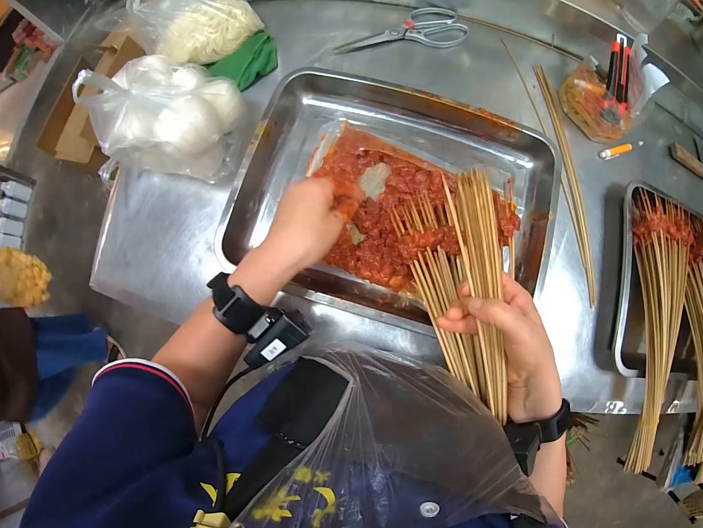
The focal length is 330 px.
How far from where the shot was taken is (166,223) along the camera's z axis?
16.84 inches

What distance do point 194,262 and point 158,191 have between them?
0.14m

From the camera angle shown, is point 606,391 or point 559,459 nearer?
point 559,459

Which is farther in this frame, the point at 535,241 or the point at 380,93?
the point at 380,93

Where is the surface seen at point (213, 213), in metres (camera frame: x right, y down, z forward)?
(-0.195, -0.071, 0.432)

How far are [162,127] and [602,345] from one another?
25.35 inches

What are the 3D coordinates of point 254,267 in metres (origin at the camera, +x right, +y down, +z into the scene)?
(-0.086, 0.003, 0.285)

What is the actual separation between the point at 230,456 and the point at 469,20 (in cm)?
66.2

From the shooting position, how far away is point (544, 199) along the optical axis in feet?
1.20

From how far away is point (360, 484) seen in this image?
0.15 meters

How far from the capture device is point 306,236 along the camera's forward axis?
11.27 inches

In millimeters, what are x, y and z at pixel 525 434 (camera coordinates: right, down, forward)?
(153, 151, 233)

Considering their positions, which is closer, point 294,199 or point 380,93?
point 294,199

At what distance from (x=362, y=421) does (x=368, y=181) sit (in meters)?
0.30

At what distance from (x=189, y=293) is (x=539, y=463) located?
473 millimetres

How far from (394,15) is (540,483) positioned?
0.68m

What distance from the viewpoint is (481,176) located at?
258 millimetres

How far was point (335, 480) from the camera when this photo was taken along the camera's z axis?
152 mm

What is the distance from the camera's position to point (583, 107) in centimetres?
36.5

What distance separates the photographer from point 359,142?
1.304ft

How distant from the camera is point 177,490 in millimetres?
127
